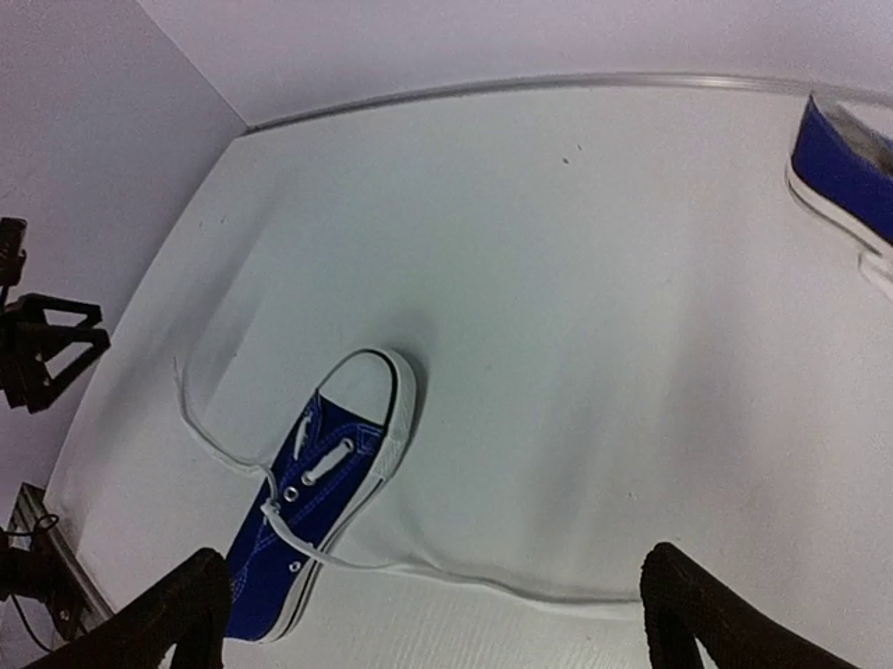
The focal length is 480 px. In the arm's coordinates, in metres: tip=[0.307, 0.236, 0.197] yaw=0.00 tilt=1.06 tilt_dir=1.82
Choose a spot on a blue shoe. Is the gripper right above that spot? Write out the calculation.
Blue shoe: pixel (832, 135)
Spot straight below the gripper: (577, 583)
Gap right in the picture ≈ 0.238 m
Gap up in the picture ≈ 0.230 m
Picture right, in the arm's axes = (cos(yaw), sin(yaw)) = (cos(0.00), sin(0.00)) = (1.000, 0.000)
Picture up, in the arm's axes = (-sin(yaw), cos(yaw)) = (0.000, 1.000)
Move = gap right × picture right + gap up × picture up = 0.238 × (1.000, 0.000) + 0.230 × (0.000, 1.000) = (0.238, 0.230) m
Goal = tip + move = (0.307, 0.236) + (0.238, 0.230) = (0.545, 0.466) m
Distance to move = √(0.238² + 0.230²) = 0.331 m
Lined up (within 0.02 m)? 0.331 ≥ 0.02, so no
